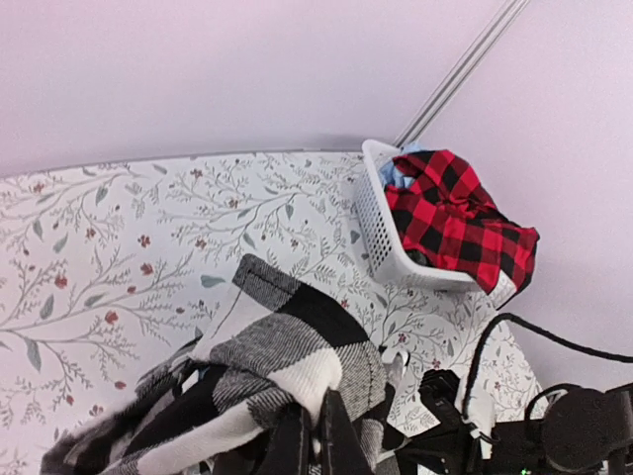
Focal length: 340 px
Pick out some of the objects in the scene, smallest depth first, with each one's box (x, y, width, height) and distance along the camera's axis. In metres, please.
- white plastic laundry basket: [355, 140, 125, 151]; 0.468 m
- red and black plaid shirt: [386, 150, 153, 144]; 0.539 m
- light blue cloth: [379, 142, 44, 46]; 0.578 m

